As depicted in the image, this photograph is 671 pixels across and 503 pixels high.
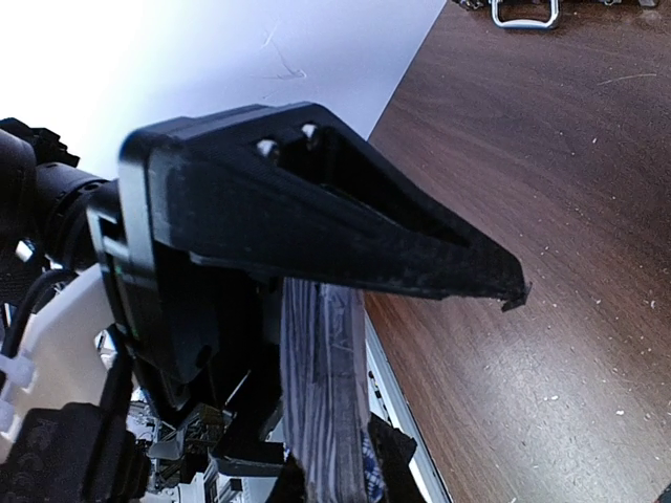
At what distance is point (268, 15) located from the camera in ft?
1.513

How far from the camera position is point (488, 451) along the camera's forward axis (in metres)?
0.228

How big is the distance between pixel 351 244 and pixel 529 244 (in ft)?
0.794

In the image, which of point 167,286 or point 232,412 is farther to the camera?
point 232,412

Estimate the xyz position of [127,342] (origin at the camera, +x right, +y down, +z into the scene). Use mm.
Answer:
(-62, 27, 89)

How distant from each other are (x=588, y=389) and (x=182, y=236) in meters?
0.242

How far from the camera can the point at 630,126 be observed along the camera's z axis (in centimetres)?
19.0

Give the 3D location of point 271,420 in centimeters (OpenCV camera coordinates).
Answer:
(-2.8, 7.0, 13.1)

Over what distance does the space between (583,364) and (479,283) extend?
0.190 m

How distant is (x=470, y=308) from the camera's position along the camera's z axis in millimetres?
293

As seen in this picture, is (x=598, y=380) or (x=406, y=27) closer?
(x=598, y=380)

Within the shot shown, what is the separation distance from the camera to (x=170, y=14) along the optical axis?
423mm

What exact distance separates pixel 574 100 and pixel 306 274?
29.8 centimetres

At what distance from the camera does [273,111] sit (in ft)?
0.267

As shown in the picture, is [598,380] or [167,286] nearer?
[167,286]

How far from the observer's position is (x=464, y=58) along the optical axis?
1.266 feet

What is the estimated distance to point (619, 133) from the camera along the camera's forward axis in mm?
198

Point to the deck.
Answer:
(325,389)
